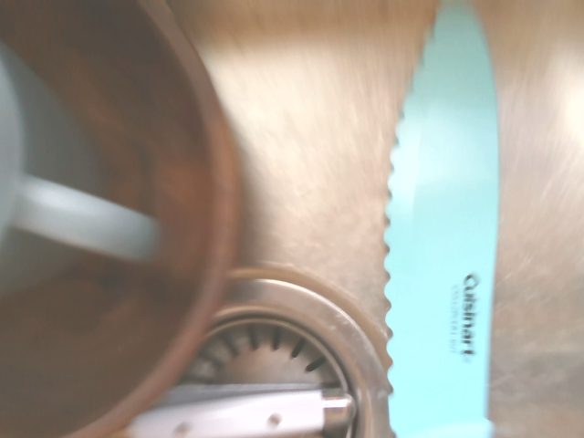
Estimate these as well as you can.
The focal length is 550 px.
what is distance between the surface at (513, 411) and the surface at (360, 100)
I need it in meters. Digits only. 0.142
I want to know how far the surface at (513, 411) is from the camera. I need it in meters. Digits only. 0.226
Measure the surface at (450, 148) to the surface at (373, 119), straight line. I need it in meters. Digits only. 0.034
how far away is the surface at (519, 234) from the surface at (283, 35)
I need it in meters. Digits only. 0.128
Depth estimate for the surface at (519, 234), please. I need it in meters. Digits only. 0.228
Estimate how far from the lens the surface at (508, 119) is. I need it in meters. Digits only. 0.228
Please report the distance between the lens and the surface at (360, 100). I need it in meters. Digits only. 0.234
